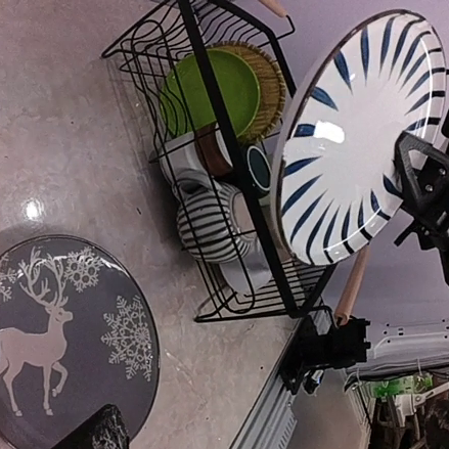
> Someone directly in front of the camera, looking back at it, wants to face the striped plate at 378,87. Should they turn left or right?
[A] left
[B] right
[A] left
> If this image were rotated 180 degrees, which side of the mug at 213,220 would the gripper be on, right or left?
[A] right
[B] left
[B] left
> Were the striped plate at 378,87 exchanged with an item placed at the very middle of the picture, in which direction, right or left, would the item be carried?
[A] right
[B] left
[A] right
